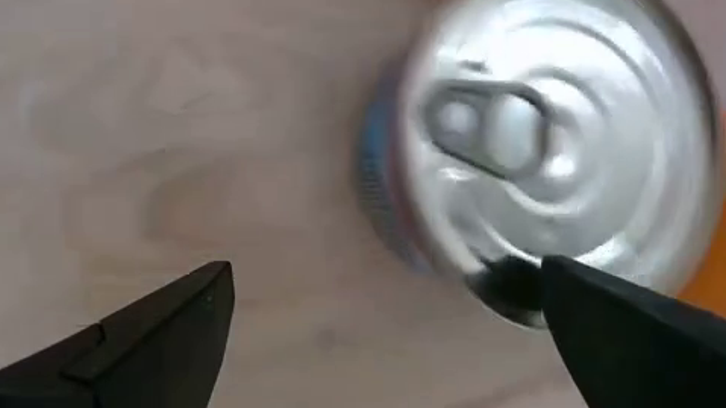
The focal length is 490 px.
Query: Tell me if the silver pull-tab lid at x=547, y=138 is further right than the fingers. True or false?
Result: True.
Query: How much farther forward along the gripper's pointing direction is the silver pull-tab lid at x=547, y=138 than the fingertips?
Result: ~1.9 cm.
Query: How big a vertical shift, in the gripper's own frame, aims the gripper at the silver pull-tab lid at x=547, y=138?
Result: 2.6 cm up.
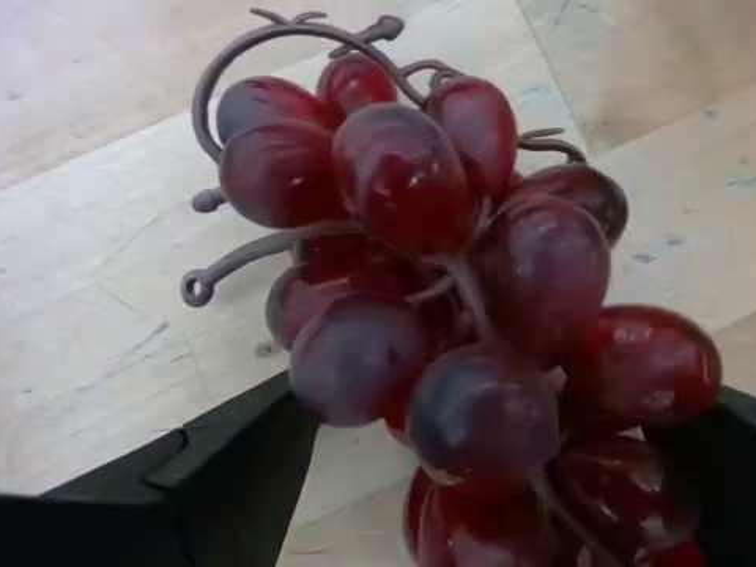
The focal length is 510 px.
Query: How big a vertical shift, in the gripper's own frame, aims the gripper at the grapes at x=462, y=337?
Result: 2.4 cm up.
